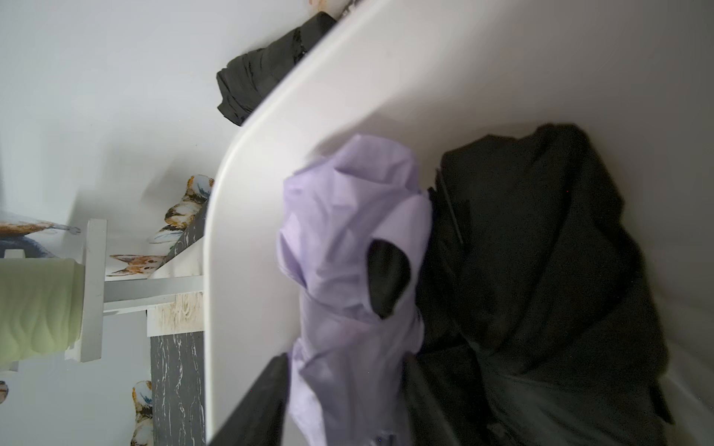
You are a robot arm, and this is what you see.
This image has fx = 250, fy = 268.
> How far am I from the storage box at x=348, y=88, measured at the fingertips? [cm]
9.4 cm
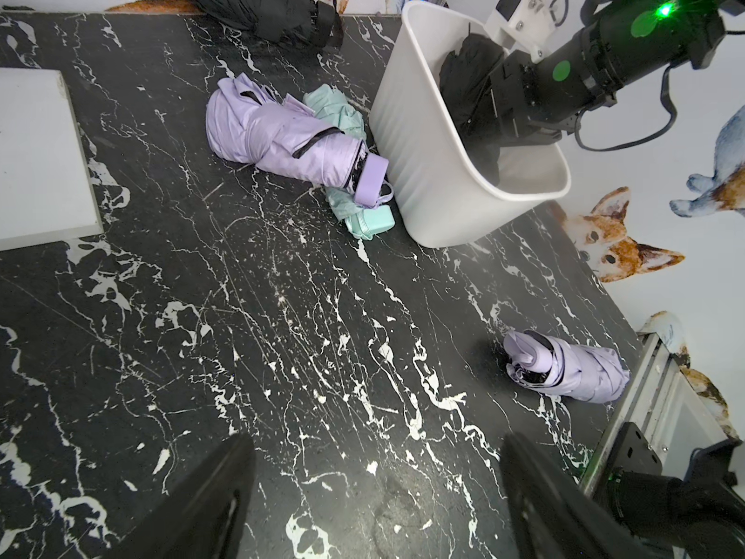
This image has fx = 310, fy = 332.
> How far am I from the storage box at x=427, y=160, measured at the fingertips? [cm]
28.4 cm
